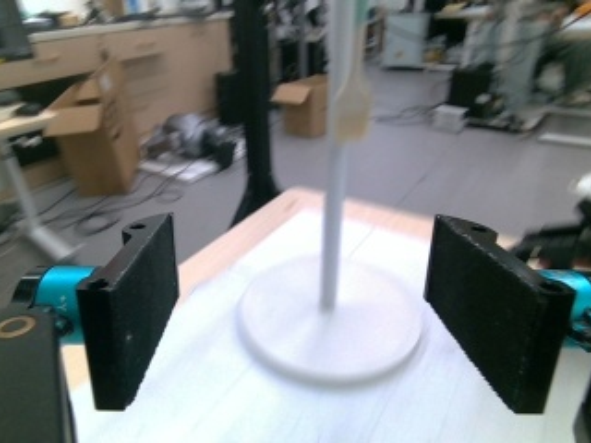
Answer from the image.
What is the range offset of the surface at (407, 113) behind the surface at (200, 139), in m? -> 0.95
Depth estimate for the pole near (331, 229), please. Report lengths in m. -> 0.41
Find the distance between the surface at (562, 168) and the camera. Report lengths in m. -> 2.37
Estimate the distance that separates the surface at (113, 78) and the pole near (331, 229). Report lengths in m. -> 2.26
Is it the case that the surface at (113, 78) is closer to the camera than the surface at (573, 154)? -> Yes.
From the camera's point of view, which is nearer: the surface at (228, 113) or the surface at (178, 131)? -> surface at (178, 131)
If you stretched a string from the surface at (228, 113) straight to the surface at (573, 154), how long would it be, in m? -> 2.37
